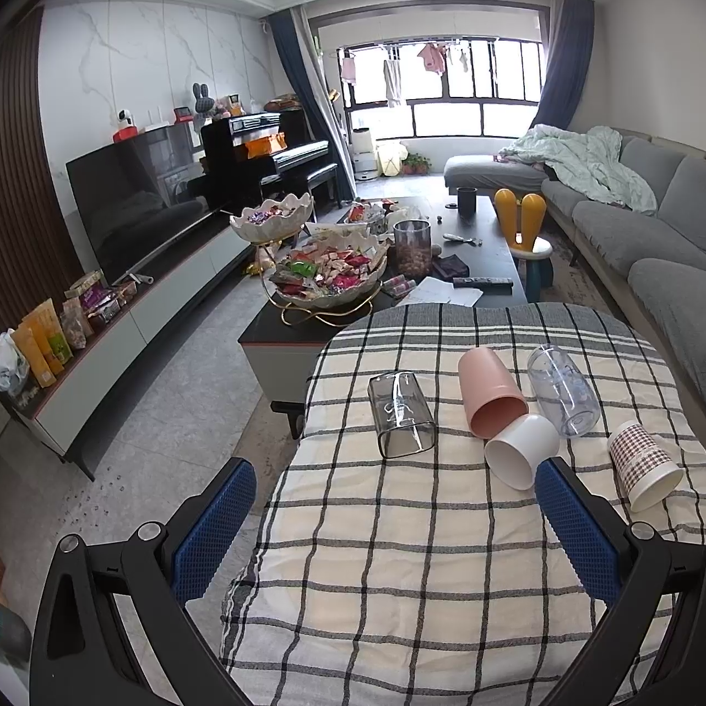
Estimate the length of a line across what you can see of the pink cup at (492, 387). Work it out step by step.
Real span ~ 6.5 cm
Endpoints: (463, 403), (511, 377)
Apparent span = sqrt((511 - 463)**2 + (403 - 377)**2) = 55 px
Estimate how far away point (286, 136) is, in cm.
266.8
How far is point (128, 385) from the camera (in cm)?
123.1
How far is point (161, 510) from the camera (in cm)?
84.6
